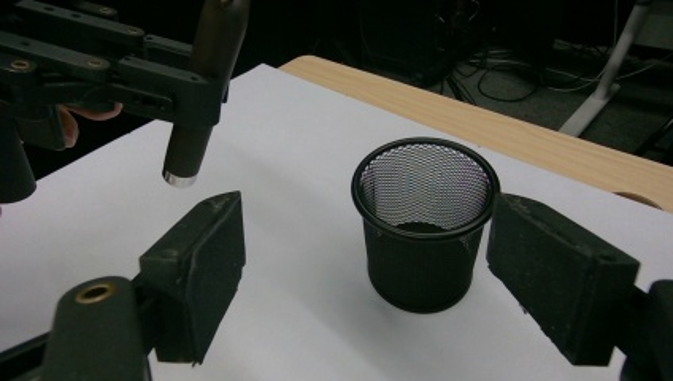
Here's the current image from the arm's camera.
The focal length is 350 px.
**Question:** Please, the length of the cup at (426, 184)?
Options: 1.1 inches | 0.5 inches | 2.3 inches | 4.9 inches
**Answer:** 4.9 inches

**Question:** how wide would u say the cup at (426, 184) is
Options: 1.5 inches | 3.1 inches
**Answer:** 3.1 inches

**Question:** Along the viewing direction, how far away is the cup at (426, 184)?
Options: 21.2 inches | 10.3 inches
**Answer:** 10.3 inches

